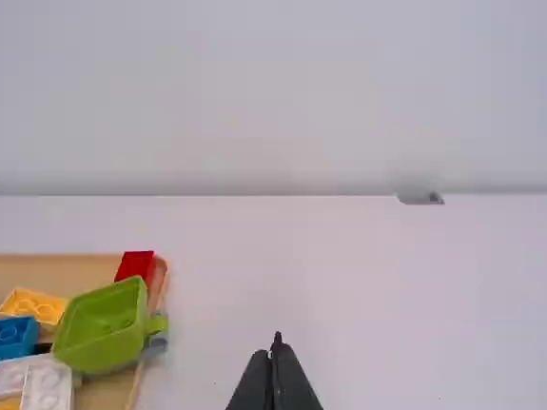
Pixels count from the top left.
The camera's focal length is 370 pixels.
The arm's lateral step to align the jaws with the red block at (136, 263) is 139 millimetres to the left.
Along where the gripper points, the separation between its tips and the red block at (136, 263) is 259 millimetres.
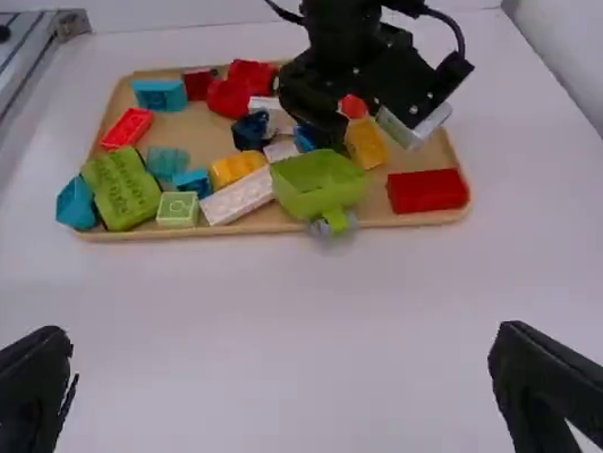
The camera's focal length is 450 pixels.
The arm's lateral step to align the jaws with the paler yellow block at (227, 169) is 54 millimetres to the left.
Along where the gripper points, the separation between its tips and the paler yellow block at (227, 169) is 326 millimetres.
